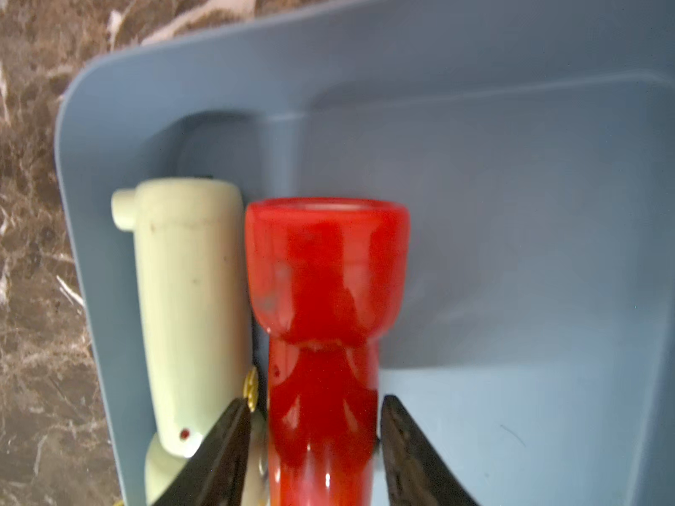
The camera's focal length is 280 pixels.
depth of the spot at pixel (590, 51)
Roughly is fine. 3 inches.
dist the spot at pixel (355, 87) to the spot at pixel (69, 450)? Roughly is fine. Around 10 inches.
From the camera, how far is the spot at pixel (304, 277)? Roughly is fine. The depth is 3 inches.
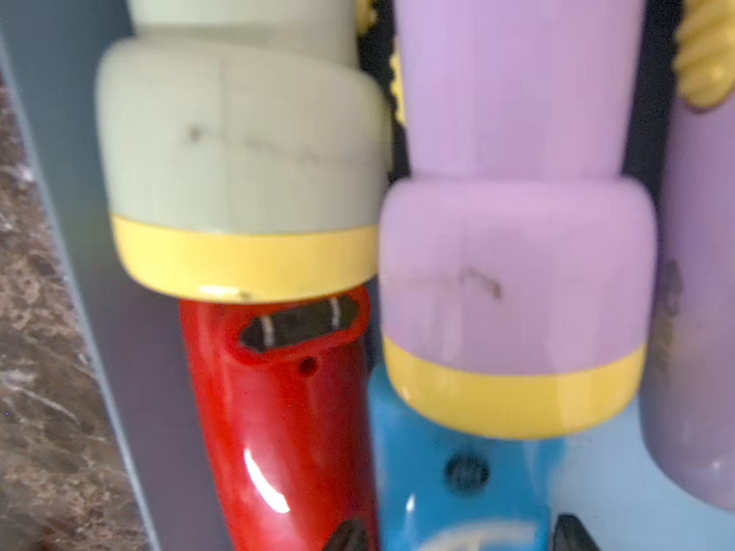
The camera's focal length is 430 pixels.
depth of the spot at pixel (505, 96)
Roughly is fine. 2 inches.
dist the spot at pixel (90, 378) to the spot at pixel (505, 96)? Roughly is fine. Around 6 inches.
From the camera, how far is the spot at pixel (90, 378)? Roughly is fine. The depth is 6 inches.
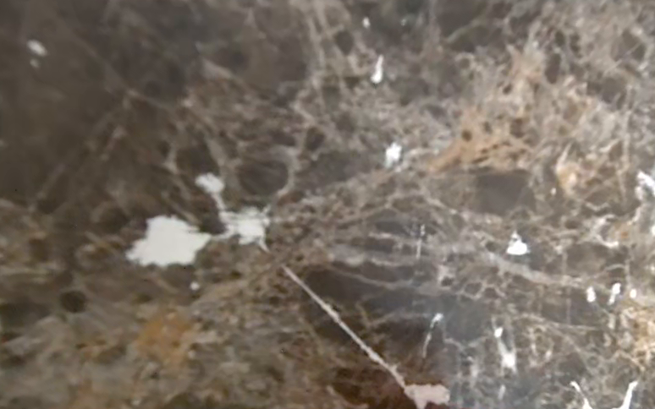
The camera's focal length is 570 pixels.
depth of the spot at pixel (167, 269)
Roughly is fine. 4 inches.
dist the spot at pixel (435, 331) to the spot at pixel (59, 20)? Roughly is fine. Around 3 inches.
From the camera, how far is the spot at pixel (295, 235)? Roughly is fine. The depth is 4 inches.
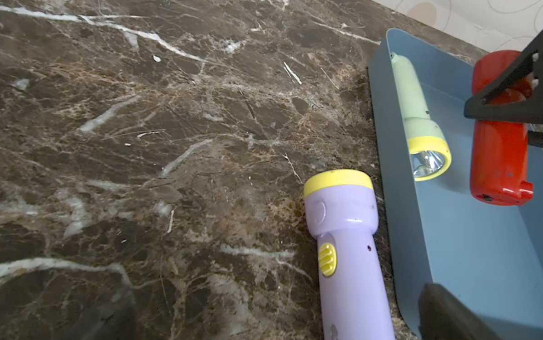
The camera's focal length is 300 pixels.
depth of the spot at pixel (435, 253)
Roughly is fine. 10 inches.
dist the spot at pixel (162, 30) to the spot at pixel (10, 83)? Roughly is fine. Around 4 inches.
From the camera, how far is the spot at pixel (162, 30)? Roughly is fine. The depth is 9 inches.
